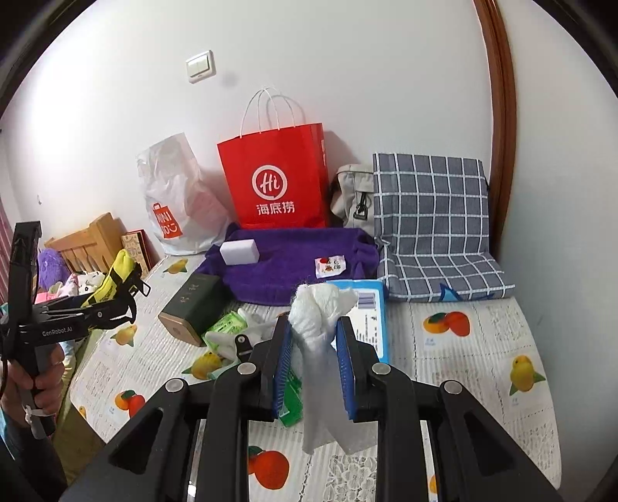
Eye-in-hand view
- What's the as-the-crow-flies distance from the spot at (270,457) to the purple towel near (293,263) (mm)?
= 384
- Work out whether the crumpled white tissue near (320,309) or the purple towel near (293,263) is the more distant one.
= purple towel
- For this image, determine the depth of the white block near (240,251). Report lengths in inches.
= 20.1
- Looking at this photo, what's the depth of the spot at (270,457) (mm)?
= 211
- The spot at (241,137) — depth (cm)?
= 46.6
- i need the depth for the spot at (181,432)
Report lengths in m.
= 0.047
